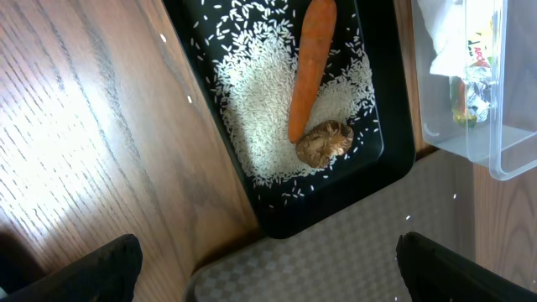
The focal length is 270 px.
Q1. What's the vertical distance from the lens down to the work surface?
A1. 262 mm.

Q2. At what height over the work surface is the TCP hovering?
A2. 185 mm.

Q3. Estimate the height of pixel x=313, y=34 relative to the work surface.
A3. 27 mm.

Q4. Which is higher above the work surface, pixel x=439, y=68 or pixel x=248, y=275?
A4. Pixel x=439, y=68.

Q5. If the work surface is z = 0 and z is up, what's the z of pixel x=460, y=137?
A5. 49 mm.

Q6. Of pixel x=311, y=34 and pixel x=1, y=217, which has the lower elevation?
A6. Pixel x=1, y=217.

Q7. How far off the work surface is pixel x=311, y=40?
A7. 26 mm.

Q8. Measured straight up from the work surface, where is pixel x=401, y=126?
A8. 28 mm.

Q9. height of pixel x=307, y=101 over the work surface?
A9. 23 mm.

